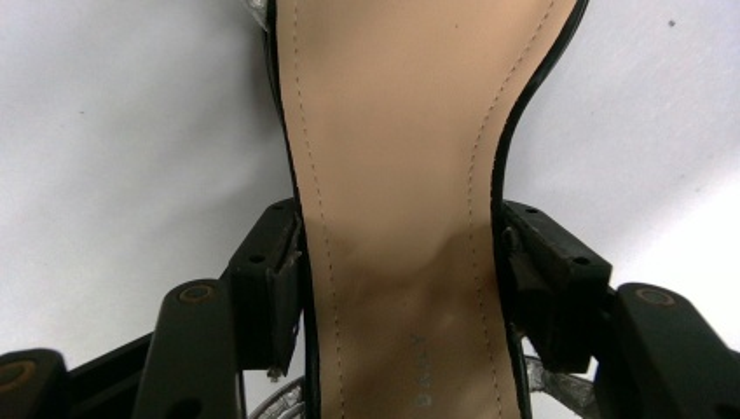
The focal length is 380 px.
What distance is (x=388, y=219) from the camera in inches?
3.37

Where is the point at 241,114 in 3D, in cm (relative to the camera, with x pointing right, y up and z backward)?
(-3.9, 2.9, -11.4)

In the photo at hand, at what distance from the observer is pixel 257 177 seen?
0.389 feet

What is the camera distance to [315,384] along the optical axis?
0.273 feet

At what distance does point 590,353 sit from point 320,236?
5.9 centimetres

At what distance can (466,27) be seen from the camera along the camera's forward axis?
3.20 inches

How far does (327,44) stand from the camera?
0.269 feet

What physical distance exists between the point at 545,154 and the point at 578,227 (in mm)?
28

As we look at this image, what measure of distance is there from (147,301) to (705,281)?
194mm

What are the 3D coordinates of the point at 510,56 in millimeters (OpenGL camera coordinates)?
(30, 33, -82)

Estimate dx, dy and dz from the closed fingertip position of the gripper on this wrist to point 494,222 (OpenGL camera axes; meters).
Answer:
(0.019, 0.004, 0.026)

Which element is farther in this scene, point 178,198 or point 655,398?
point 178,198

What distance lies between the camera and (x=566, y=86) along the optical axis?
115 millimetres

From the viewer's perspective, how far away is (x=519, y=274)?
0.08 m

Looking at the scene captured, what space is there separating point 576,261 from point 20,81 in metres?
0.15

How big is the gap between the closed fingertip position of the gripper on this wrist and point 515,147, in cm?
4.6

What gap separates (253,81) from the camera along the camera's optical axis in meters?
0.11

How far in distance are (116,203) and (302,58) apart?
81 millimetres

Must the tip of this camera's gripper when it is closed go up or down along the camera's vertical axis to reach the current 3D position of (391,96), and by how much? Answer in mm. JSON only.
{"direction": "up", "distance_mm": 32}

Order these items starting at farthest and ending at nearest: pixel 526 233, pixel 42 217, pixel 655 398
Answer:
1. pixel 42 217
2. pixel 526 233
3. pixel 655 398

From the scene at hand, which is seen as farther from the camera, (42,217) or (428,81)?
(42,217)

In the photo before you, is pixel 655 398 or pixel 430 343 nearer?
pixel 655 398

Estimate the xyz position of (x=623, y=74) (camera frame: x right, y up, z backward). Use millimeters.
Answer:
(77, 41, -115)

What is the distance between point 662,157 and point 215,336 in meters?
0.14

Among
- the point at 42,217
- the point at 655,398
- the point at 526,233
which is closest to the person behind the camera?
the point at 655,398

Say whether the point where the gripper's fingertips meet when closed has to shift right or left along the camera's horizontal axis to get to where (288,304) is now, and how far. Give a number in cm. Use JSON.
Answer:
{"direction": "left", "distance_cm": 2.6}

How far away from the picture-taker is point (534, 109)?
0.382 ft
